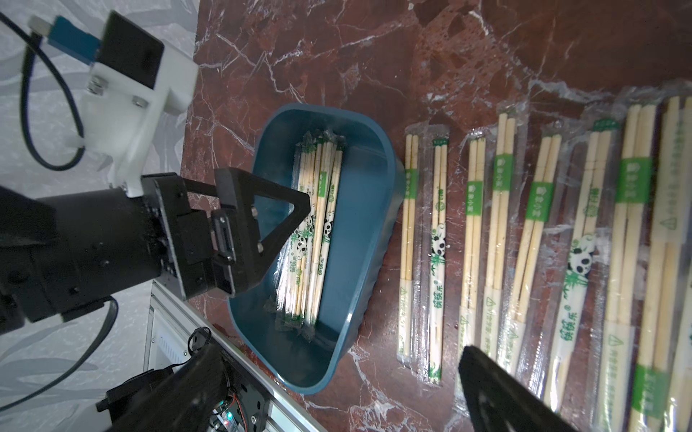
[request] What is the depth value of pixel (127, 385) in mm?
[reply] 303
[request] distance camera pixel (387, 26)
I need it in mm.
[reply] 250
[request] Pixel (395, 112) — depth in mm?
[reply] 245
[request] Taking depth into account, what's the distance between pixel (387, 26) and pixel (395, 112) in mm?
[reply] 86
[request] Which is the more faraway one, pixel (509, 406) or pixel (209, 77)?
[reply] pixel (209, 77)
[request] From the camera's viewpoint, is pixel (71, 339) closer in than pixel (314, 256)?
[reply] no
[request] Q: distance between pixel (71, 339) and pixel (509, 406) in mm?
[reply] 718
